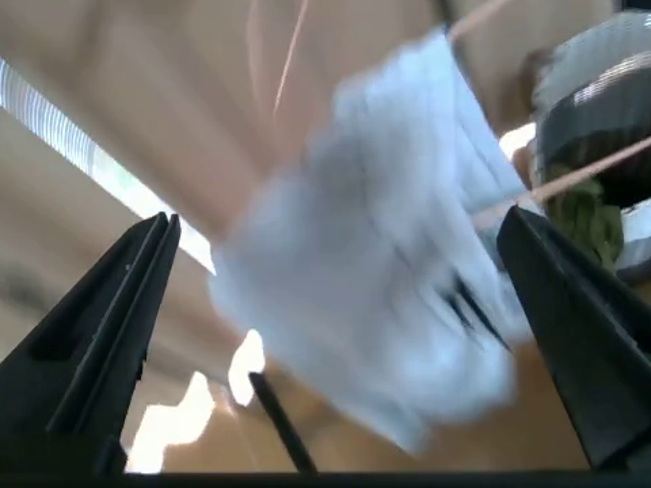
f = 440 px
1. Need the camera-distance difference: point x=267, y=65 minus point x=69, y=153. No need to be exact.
About 4 inches.
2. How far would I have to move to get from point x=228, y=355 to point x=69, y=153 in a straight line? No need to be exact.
About 30 inches.
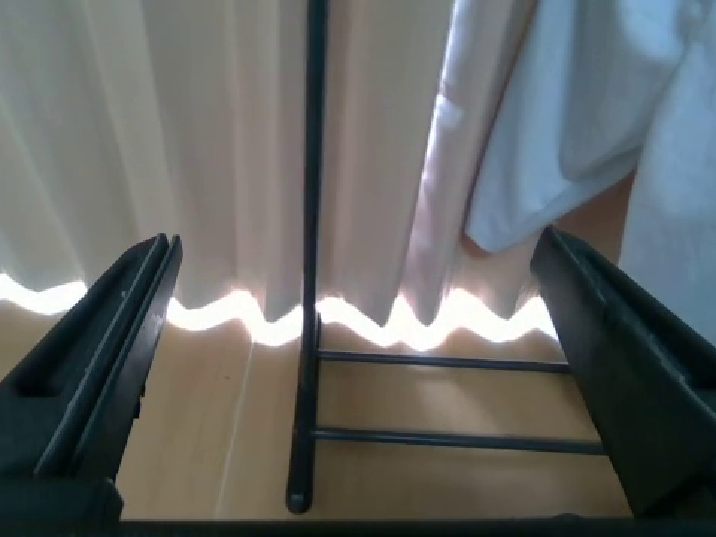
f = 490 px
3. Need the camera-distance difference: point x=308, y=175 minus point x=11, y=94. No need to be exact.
About -5 inches.
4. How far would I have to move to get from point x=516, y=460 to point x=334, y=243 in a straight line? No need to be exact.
About 19 inches.
